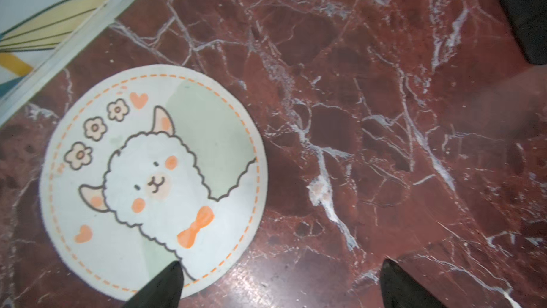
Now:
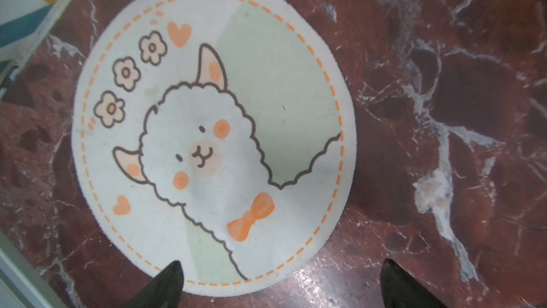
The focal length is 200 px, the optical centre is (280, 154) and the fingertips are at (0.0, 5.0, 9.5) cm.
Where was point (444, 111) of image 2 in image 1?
[317, 138]
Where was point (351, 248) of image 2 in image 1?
[273, 239]
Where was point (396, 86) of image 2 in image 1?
[287, 126]
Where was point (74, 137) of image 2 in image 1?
[42, 180]
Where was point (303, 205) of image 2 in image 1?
[235, 211]
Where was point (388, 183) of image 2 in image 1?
[291, 188]
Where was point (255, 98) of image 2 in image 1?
[196, 139]
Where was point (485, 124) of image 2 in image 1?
[341, 145]
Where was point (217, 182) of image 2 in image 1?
[169, 203]
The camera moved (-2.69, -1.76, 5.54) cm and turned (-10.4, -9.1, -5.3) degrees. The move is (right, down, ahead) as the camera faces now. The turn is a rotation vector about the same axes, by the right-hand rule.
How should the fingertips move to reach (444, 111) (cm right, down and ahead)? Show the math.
In image 1: (317, 138)
Lens distortion: small
With the camera's turn undone = (317, 138) rotated by (10.4, 9.1, 5.3) degrees = (356, 104)
Disparity in x = 356 − 444 = -88 px
Pixels from centre = 356 − 280 = 76 px
Depth = (focal length × move right − pixels from centre × move ahead) / disparity = (200 × (-2.69) − 76 × 5.54) / (-88) = (-538 − 421.04) / (-88) = -959.04 / (-88) = 10.9 cm
Right of the camera ≈ 9.0 cm
Down from the camera ≈ -2.2 cm
Offset = (right, down, depth) − fingertips = (9.0, -2.2, 10.9) − (0.0, 5.0, 9.5) = (9.0, -7.2, 1.4) cm
Between the fingers? no
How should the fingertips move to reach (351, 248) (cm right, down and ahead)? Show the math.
In image 1: (273, 239)
Lens distortion: small
With the camera's turn undone = (273, 239) rotated by (10.4, 9.1, 5.3) degrees = (299, 200)
Disparity in x = 299 − 351 = -52 px
Pixels from centre = 299 − 280 = 19 px
Depth = (focal length × move right − pixels from centre × move ahead) / disparity = (200 × (-2.69) − 19 × 5.54) / (-52) = (-538 − 105.26) / (-52) = -643.26 / (-52) = 12.4 cm
Right of the camera ≈ 4.4 cm
Down from the camera ≈ 5.4 cm
Offset = (right, down, depth) − fingertips = (4.4, 5.4, 12.4) − (0.0, 5.0, 9.5) = (4.4, 0.4, 2.9) cm
Between the fingers? no
